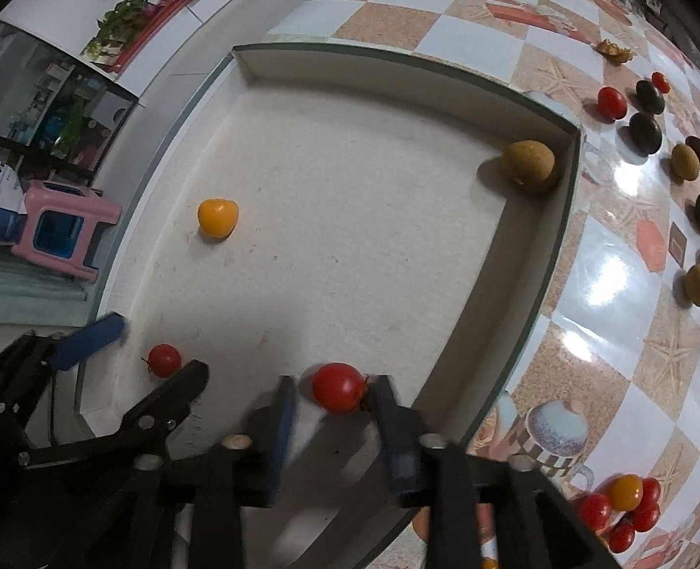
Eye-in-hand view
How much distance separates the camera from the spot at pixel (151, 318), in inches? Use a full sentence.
The z-distance from the camera to the spot at pixel (151, 318) is 6.5 in.

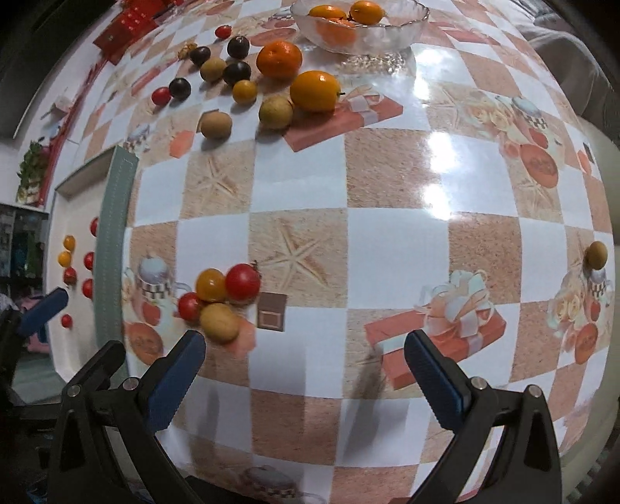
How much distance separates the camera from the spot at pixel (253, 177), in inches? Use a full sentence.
The z-distance from the camera to the spot at pixel (253, 177) is 6.4 in.

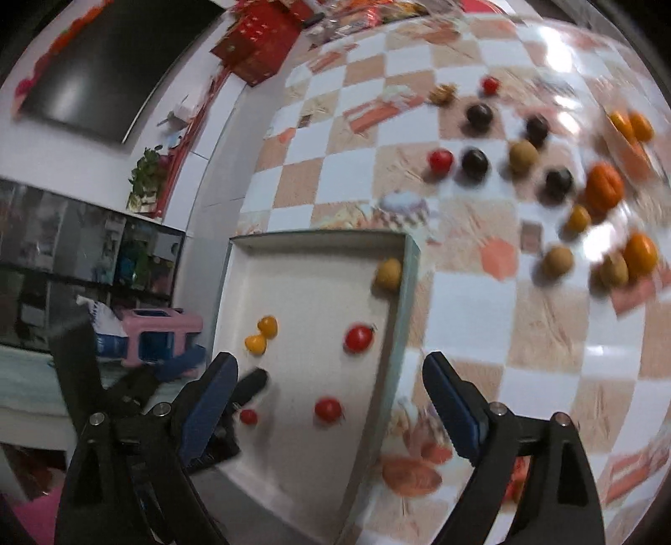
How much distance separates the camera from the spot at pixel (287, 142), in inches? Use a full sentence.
The z-distance from the camera to the spot at pixel (287, 142) is 12.5 in.

